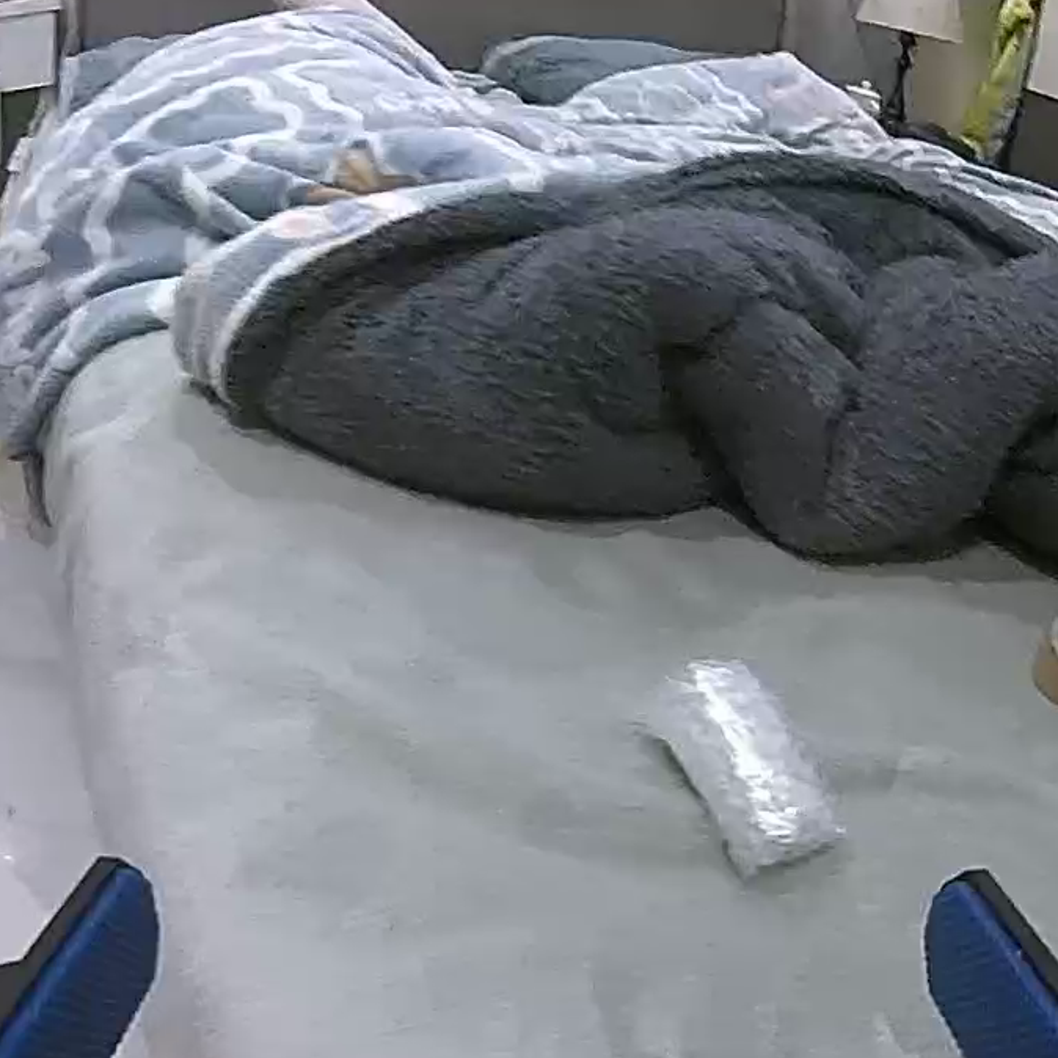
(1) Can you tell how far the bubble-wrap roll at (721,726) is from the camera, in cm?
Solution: 28.4 centimeters
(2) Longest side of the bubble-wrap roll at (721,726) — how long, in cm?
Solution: 6.8 centimeters
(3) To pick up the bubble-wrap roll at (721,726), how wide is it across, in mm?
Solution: 34 millimeters
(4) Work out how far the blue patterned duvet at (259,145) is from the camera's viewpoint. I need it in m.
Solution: 0.634 meters
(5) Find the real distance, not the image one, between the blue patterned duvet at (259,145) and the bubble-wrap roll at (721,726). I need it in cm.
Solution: 57.3 centimeters
